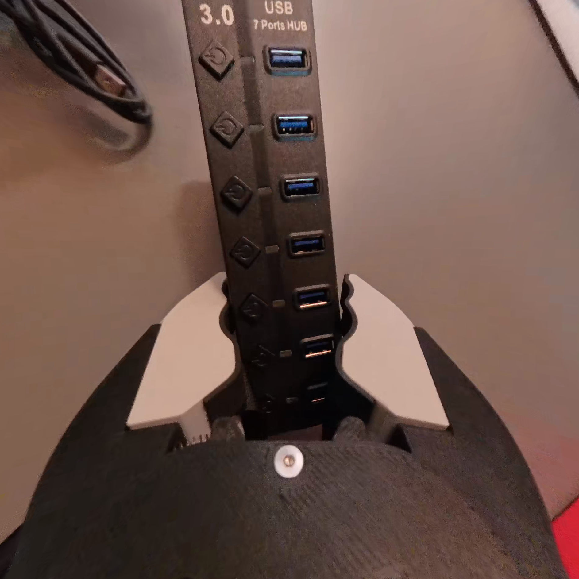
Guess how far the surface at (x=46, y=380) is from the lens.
That's 121 millimeters.

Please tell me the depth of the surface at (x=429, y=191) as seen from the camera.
185 millimeters or so.

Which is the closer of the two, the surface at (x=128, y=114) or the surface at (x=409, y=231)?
The surface at (x=128, y=114) is nearer the lens.

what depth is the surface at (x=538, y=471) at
Close to 178 millimeters.

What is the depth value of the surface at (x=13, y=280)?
Close to 122 millimeters.

